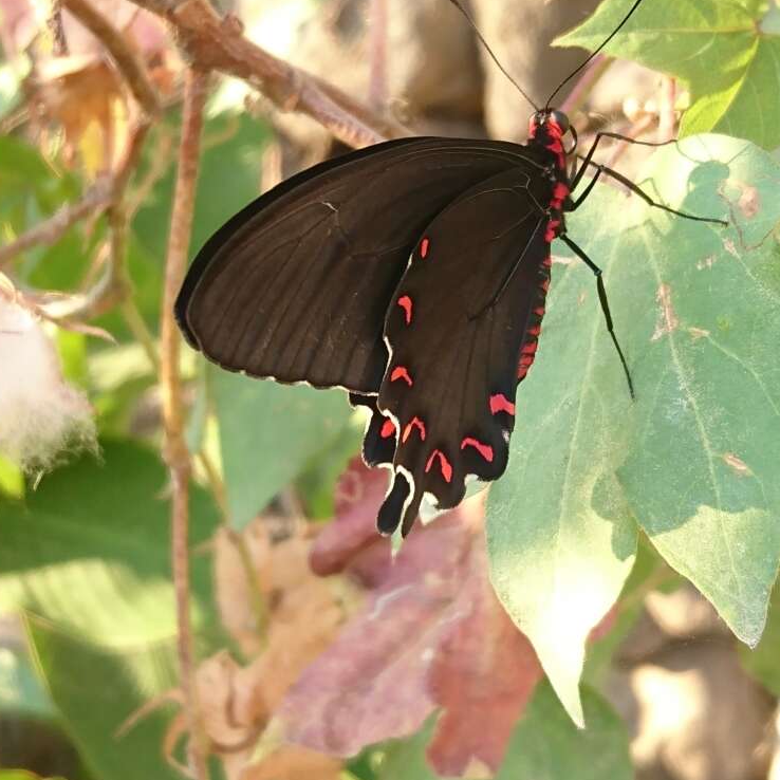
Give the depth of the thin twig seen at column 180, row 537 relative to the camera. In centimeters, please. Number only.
44.8
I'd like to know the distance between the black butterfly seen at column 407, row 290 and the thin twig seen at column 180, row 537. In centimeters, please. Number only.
6.5
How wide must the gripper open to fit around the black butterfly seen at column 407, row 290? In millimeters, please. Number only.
70
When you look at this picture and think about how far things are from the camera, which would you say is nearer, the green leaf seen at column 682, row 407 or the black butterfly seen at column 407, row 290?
green leaf
